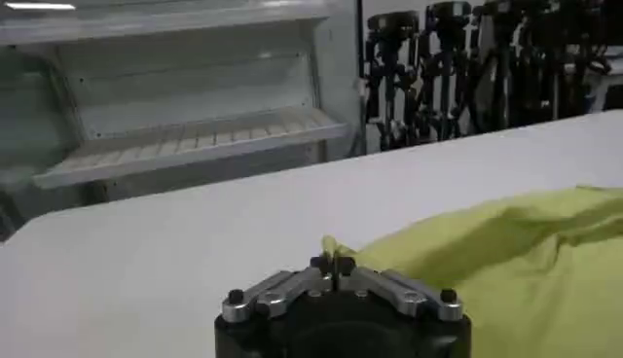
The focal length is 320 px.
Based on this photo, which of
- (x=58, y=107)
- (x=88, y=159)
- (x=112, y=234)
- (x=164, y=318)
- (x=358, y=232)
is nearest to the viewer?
(x=164, y=318)

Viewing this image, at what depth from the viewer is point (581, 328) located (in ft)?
0.719

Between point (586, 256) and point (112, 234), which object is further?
point (112, 234)

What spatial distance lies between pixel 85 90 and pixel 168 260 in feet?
3.602

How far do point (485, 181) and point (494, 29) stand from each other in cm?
116.3

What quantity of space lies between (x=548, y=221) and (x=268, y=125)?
95.7 cm

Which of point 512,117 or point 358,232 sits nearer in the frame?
point 358,232

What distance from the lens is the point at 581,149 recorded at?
0.534 meters

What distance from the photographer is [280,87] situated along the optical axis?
131.2 cm

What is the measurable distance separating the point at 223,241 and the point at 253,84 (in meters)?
1.023

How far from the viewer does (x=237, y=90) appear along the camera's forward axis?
1272 mm

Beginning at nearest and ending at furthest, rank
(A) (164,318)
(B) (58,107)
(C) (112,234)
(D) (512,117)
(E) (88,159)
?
(A) (164,318), (C) (112,234), (E) (88,159), (B) (58,107), (D) (512,117)

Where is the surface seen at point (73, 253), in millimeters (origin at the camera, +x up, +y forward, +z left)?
(-84, 382, 287)

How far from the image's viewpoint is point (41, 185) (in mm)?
883

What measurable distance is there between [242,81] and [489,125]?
1.105 meters

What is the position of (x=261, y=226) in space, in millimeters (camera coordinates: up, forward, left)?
(-54, 401, 64)

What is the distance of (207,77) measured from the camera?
1.226 meters

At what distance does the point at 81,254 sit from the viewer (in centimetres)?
37.9

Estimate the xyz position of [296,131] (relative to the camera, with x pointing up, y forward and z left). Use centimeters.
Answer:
(16.3, 102.7, 5.1)

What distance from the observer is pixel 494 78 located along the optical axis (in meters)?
1.378

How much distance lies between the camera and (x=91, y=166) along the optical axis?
0.916 meters

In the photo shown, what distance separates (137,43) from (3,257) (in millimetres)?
971

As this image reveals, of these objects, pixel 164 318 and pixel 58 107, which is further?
pixel 58 107
